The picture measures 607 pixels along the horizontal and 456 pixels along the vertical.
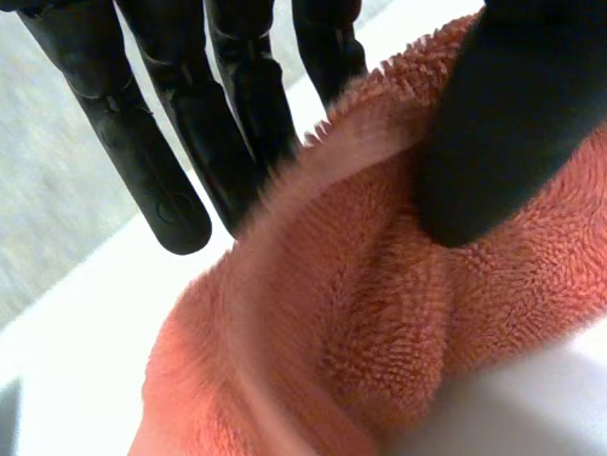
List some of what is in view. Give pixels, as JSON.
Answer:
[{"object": "towel", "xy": [370, 329]}]

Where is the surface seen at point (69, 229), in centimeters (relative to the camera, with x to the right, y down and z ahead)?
(-29.0, 0.3, 59.2)

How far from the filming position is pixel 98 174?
0.599 m

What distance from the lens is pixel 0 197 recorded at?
0.554 metres

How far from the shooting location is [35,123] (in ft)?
1.842

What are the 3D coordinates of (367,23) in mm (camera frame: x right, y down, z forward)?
(100, -316, 745)

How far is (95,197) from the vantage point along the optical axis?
60.0cm

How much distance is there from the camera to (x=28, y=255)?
0.575 metres

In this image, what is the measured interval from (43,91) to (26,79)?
0.066 feet

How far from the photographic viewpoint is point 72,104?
576mm

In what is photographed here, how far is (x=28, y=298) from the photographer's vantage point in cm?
58.2

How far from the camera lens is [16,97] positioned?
549 mm

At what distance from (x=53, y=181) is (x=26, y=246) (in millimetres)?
85
